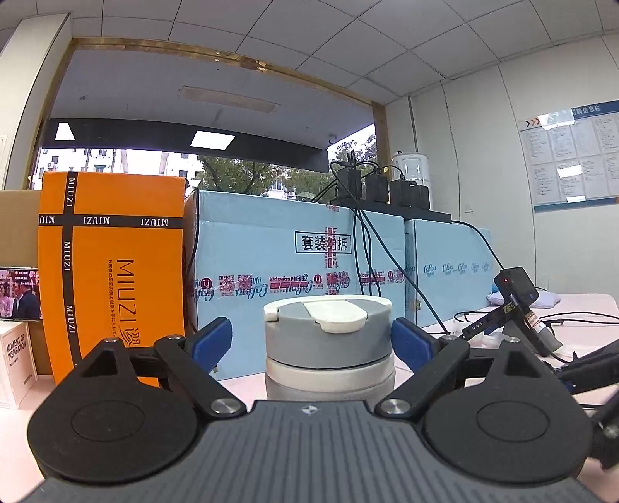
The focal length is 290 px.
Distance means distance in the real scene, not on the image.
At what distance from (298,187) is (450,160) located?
94.43 inches

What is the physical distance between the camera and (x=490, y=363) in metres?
0.08

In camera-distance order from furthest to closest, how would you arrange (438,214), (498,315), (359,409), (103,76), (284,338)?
(103,76)
(438,214)
(498,315)
(284,338)
(359,409)

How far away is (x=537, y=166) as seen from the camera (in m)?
1.69

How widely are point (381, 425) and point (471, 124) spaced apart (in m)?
2.87

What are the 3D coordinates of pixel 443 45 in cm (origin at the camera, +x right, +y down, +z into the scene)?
(112.6, -176.5, 179.4)

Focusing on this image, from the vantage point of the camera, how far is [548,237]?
1647 millimetres

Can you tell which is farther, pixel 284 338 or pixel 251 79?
pixel 251 79

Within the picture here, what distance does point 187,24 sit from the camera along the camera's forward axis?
5.104 feet

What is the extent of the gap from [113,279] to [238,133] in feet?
12.98

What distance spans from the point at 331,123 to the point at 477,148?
202.5 centimetres

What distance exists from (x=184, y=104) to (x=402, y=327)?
3609 millimetres

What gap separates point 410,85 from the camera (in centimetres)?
255.0

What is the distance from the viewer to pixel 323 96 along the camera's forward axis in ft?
9.57

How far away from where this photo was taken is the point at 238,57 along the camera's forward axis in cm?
210.8

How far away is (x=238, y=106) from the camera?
10.078 ft

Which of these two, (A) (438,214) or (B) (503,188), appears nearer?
(A) (438,214)

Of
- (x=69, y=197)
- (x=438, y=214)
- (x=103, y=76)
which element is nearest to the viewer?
(x=69, y=197)

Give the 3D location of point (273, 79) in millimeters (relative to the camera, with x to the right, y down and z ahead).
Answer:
(-376, -1769, 2546)

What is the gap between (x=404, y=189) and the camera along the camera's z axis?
0.70 meters

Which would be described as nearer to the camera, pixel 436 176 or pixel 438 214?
pixel 438 214

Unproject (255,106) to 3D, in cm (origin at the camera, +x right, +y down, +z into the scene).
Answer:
(-65.2, -175.9, 311.6)

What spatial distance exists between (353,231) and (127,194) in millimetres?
412
